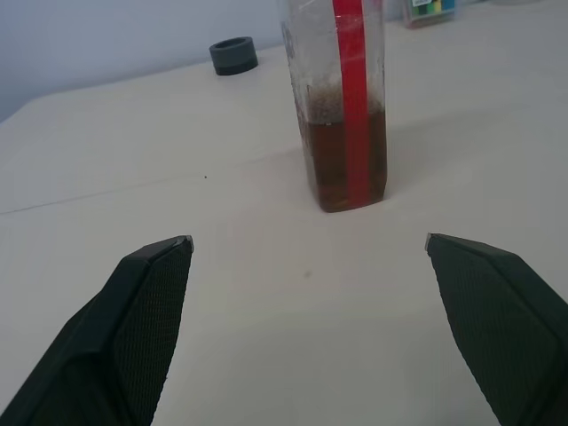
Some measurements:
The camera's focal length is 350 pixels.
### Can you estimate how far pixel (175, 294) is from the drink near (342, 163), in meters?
0.136 m

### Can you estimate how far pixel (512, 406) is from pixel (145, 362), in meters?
0.071 m

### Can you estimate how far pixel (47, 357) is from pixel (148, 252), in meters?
0.028 m

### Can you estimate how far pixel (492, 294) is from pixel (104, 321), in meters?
0.075 m

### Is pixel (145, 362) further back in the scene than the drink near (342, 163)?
Nope

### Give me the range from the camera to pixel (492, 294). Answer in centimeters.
7.2 cm

